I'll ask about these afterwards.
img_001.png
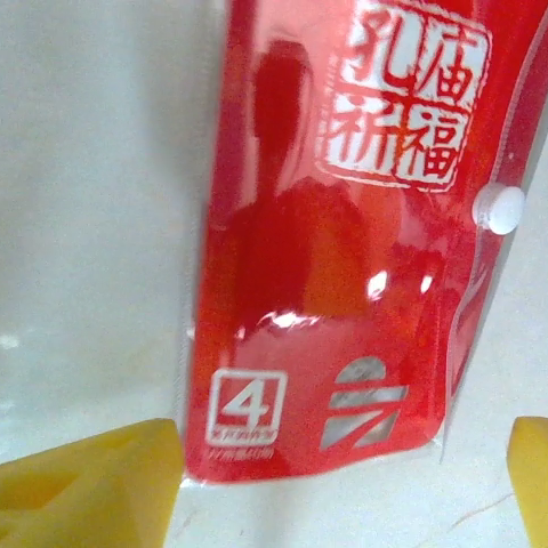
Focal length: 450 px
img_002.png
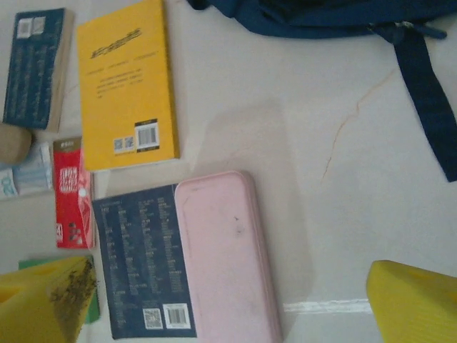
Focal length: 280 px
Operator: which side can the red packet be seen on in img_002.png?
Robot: left
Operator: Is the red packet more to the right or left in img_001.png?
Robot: right
